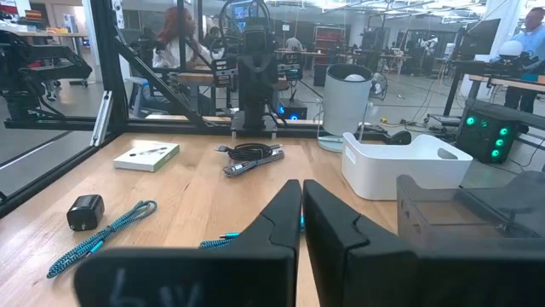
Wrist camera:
Prompt: camera-to-point at (x=526, y=106) minus camera-to-point at (x=187, y=179)? Answer in a sentence.
Response: With the point at (x=187, y=179) set to zero depth, the point at (x=526, y=106) sits at 90.2 inches.

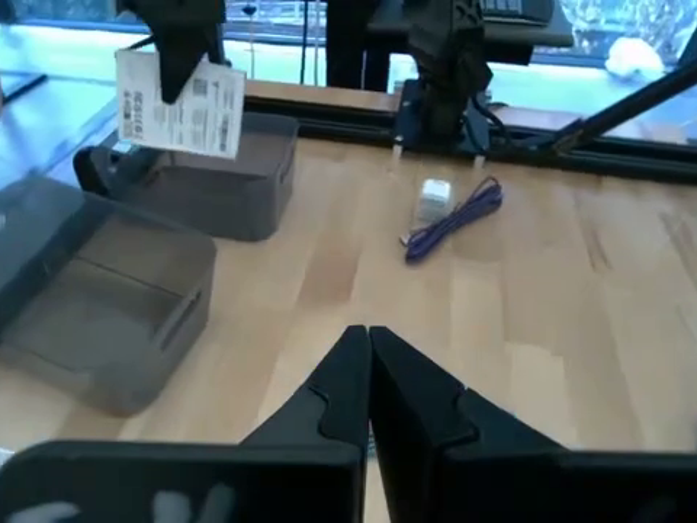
Prompt: camera-to-point at (x=254, y=161) minus camera-to-point at (x=433, y=329)? Answer in a sentence.
Response: With the point at (x=433, y=329) set to zero depth, the point at (x=254, y=161) sits at 4.4 inches.

